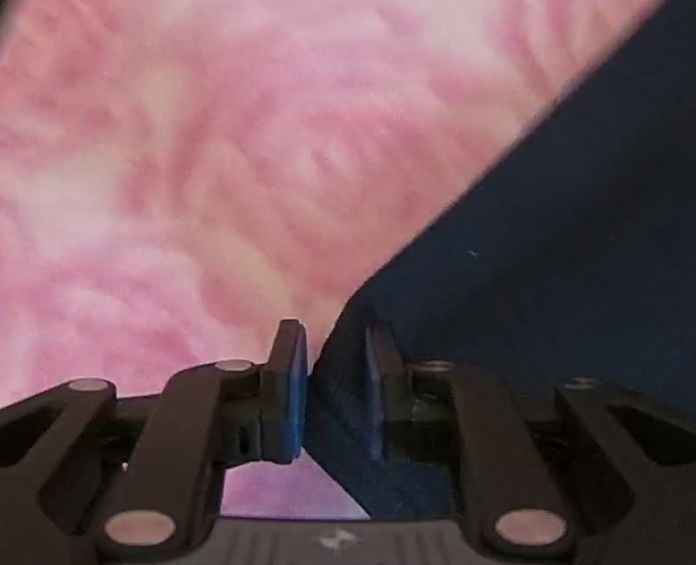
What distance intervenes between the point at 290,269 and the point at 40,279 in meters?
0.100

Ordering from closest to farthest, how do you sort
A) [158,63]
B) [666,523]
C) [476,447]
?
[666,523] < [476,447] < [158,63]

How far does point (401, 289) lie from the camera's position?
0.629ft

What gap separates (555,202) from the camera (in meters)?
0.190

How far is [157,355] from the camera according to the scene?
0.721 feet

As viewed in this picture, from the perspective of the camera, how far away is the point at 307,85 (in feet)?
0.739

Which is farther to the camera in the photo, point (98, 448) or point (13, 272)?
point (13, 272)

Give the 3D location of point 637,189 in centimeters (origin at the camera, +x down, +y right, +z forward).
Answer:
(-2.6, 8.8, 18.6)

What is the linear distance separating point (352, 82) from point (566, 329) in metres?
0.111

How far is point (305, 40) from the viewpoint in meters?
0.228

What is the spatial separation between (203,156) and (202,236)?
0.029 meters

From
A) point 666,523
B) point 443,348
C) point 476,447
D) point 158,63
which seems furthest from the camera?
point 158,63

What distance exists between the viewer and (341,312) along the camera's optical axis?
19.1 cm

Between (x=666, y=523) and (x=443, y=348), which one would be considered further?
(x=443, y=348)

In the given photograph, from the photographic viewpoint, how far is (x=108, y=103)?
0.239 metres

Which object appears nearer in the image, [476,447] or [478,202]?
[476,447]

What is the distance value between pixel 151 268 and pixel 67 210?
0.045 meters

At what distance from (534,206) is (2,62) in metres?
0.230

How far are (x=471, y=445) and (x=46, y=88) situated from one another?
0.773 ft

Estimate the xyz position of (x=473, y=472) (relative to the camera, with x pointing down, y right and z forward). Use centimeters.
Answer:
(2.4, 1.6, 7.9)

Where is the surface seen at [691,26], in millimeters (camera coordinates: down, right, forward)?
(-83, 118, 189)

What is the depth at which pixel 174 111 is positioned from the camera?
0.233m

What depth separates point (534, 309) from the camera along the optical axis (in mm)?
188
